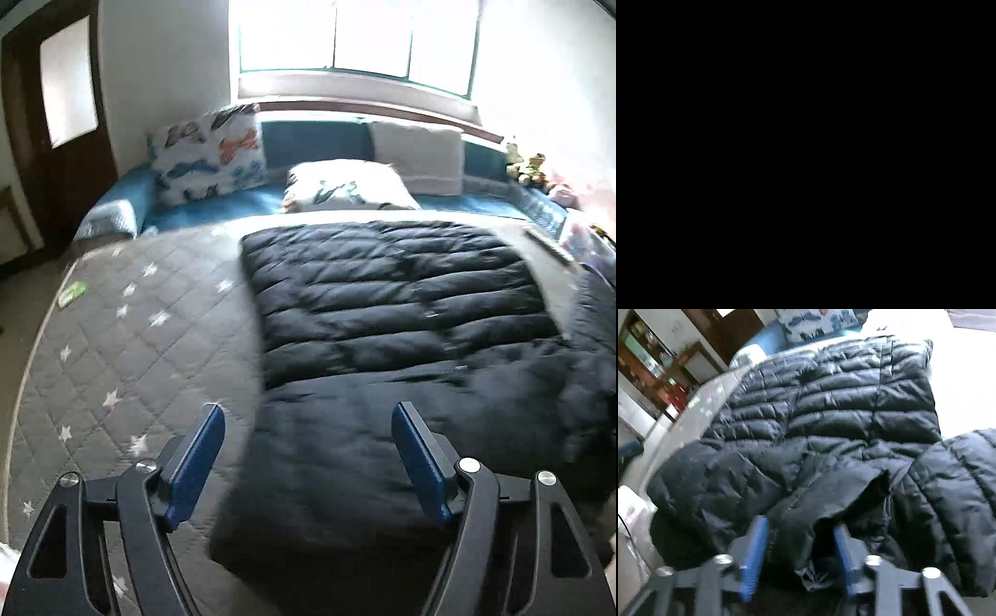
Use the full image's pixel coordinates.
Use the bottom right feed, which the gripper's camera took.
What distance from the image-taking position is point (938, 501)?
116 mm

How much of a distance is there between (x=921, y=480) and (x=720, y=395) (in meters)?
0.579

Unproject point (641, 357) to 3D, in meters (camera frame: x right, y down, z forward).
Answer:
(-2.787, -1.849, 2.246)

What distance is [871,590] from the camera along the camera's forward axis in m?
0.061

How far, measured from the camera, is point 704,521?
176 millimetres

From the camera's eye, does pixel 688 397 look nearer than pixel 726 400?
No

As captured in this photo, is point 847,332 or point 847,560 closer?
point 847,560

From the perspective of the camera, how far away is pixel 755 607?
145mm

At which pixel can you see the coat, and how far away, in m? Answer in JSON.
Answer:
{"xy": [828, 412], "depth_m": 0.248}

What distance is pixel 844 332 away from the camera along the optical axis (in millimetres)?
1158

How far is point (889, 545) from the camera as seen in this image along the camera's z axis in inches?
5.22

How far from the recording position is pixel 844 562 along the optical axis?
0.254ft

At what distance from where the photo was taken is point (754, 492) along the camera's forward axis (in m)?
0.182

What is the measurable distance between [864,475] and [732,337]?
8.449 ft

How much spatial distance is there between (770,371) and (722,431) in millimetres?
169

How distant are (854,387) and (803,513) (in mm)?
202

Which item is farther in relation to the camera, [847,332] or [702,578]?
[847,332]

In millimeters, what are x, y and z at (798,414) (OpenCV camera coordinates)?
(-11, -68, 284)
